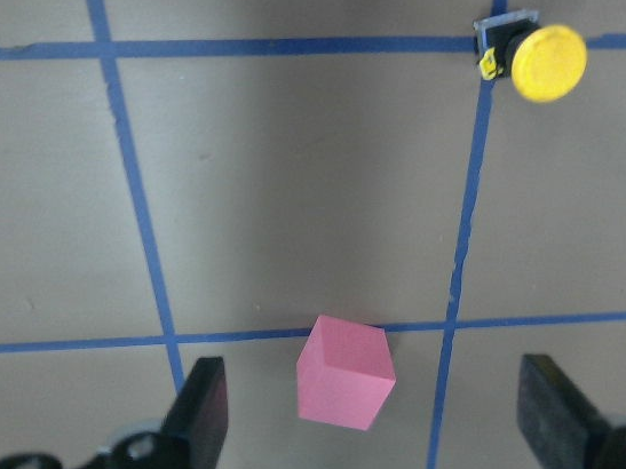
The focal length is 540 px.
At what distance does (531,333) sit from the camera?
466 mm

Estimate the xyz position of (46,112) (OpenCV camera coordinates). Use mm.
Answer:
(-169, -77, 348)

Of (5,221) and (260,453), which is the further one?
(260,453)

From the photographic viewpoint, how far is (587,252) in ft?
1.39

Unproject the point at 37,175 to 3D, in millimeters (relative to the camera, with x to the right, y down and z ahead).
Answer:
(-187, -40, 370)

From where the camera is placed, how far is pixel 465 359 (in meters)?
0.48

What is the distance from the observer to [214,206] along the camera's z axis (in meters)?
0.39

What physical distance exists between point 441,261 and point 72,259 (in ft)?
0.92

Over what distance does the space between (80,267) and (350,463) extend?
33.2 cm

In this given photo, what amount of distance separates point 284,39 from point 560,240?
261 millimetres

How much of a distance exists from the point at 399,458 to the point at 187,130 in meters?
0.40

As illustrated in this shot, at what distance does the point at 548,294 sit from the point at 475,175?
0.454 feet

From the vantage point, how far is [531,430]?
0.14 metres

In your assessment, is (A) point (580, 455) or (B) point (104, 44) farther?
(B) point (104, 44)

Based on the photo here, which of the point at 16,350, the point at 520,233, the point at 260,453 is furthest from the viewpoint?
the point at 260,453

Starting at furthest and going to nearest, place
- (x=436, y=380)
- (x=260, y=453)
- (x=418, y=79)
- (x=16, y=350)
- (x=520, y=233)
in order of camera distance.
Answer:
1. (x=260, y=453)
2. (x=436, y=380)
3. (x=16, y=350)
4. (x=520, y=233)
5. (x=418, y=79)

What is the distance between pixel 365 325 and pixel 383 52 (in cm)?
22.5

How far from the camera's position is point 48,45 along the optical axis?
0.33 meters

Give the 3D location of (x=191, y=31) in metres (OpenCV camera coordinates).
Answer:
(-0.072, -0.122, 0.325)

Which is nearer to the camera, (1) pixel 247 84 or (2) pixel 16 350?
(1) pixel 247 84

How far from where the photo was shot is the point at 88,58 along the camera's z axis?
13.04 inches

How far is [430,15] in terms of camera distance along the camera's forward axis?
12.77 inches

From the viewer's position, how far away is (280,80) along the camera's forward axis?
342 mm
